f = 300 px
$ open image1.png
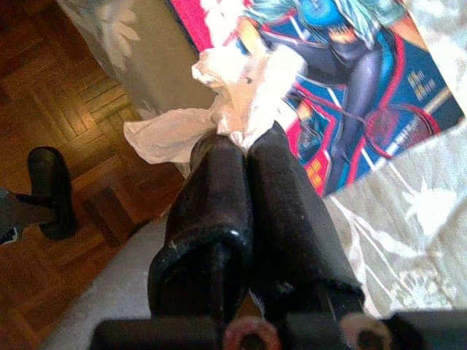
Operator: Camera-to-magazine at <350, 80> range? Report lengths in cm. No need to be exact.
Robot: 20cm
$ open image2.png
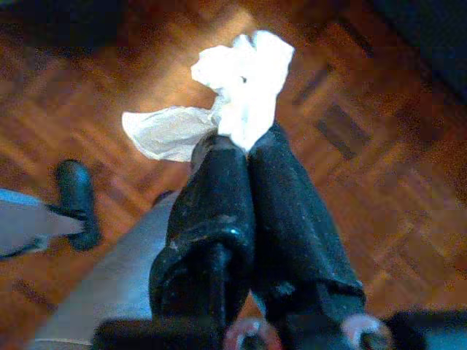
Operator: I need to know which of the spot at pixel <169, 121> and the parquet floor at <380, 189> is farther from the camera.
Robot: the parquet floor at <380, 189>
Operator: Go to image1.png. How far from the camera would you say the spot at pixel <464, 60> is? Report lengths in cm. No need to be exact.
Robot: 22cm
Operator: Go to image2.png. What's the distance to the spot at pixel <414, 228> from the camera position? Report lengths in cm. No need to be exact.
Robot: 71cm
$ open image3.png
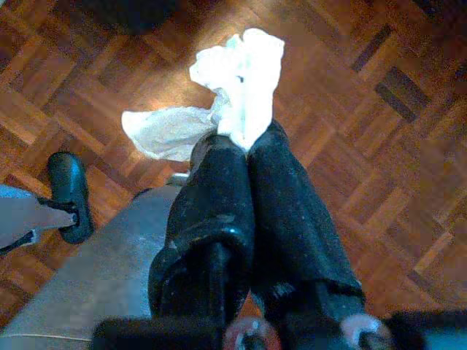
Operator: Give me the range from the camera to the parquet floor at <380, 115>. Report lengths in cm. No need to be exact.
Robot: 68cm
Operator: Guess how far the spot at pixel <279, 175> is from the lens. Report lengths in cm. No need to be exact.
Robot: 6cm
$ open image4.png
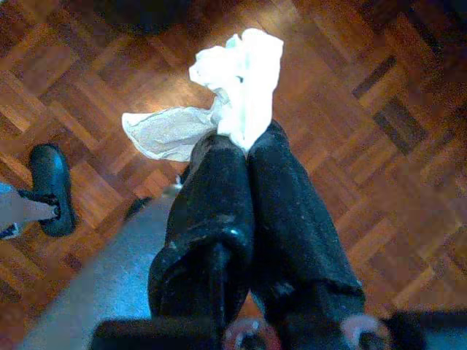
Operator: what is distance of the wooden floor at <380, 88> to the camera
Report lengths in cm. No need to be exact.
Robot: 65cm
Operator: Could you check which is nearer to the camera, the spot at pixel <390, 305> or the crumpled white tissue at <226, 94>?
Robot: the crumpled white tissue at <226, 94>
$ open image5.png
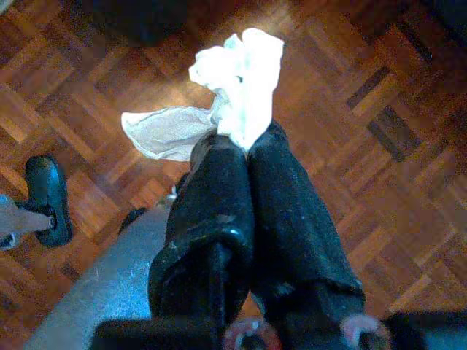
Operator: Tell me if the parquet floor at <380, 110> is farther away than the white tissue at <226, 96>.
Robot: yes
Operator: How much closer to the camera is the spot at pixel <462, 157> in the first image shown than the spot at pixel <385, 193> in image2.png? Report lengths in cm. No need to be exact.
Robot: 47cm
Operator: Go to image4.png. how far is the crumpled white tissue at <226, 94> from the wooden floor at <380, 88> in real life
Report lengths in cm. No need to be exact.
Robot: 69cm
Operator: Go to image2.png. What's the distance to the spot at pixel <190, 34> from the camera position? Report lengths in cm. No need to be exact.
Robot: 61cm
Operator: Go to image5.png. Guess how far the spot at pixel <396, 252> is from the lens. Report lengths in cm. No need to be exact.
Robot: 72cm
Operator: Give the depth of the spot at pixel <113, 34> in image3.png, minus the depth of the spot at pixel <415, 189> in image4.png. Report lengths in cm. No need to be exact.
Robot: -10cm
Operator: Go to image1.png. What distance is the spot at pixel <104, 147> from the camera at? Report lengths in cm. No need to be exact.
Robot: 65cm
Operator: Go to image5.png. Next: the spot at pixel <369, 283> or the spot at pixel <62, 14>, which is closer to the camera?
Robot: the spot at pixel <62, 14>
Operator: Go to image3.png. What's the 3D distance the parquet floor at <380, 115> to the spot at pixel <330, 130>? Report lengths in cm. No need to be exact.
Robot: 12cm
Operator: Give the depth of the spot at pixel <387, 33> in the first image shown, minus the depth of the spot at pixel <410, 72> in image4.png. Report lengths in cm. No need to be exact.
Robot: -45cm
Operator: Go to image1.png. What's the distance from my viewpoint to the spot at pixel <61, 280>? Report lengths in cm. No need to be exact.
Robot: 68cm
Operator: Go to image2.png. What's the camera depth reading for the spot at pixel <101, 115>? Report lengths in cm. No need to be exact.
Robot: 61cm
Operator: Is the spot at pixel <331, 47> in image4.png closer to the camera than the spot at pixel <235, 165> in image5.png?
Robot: no
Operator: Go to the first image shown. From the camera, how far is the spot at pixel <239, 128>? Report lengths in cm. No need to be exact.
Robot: 8cm
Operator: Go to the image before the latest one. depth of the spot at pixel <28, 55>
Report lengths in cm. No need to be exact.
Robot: 60cm
